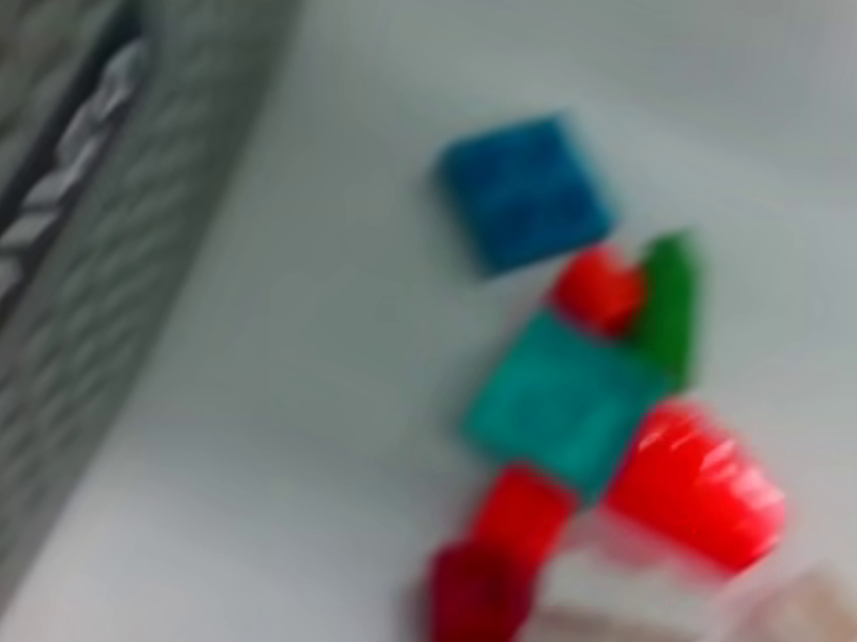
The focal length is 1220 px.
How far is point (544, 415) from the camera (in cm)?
24.6
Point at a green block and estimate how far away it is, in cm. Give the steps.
Pixel: (664, 331)
Edges: (642, 309), (696, 314)
Apparent size = sqrt((696 - 642)^2 + (314 - 309)^2) = 54 px
Physical size: about 1.1 cm
Distance = focal length * physical size / apparent size = 1220 * 1.1 / 54 = 24.9 cm
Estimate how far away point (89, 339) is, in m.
0.19
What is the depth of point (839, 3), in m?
0.33
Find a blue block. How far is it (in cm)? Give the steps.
Pixel: (526, 196)
Edges: (505, 130), (547, 256)
Apparent size = sqrt((547 - 505)^2 + (256 - 130)^2) = 133 px
Physical size: about 3.1 cm
Distance = focal length * physical size / apparent size = 1220 * 3.1 / 133 = 28.4 cm
